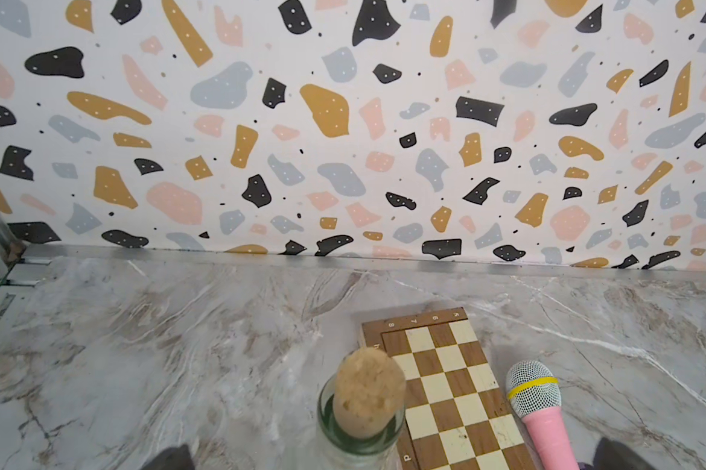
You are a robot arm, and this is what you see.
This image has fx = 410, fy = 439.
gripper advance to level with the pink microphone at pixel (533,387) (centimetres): 22.2
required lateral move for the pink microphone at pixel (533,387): right
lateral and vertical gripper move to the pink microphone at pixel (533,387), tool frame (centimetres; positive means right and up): (13.2, -20.9)
